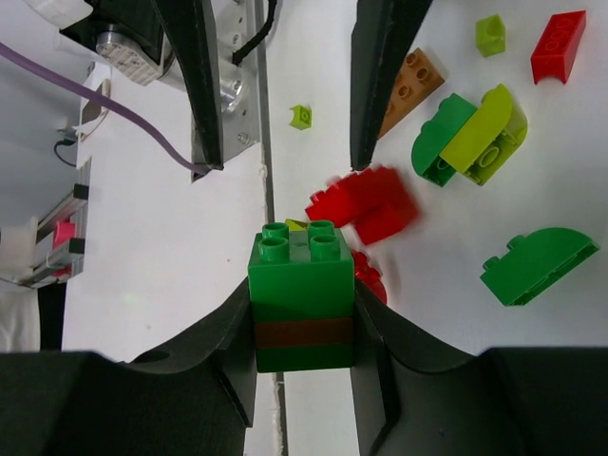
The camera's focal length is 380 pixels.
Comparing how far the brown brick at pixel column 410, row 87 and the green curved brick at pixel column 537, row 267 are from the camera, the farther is the brown brick.
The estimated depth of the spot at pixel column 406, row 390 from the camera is 6.0 centimeters.
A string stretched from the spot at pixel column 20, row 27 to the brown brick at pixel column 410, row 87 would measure 101.9 centimeters.
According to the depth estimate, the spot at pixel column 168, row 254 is 47.1 centimeters from the camera.
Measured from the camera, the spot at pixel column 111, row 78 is 73.1 centimeters away.
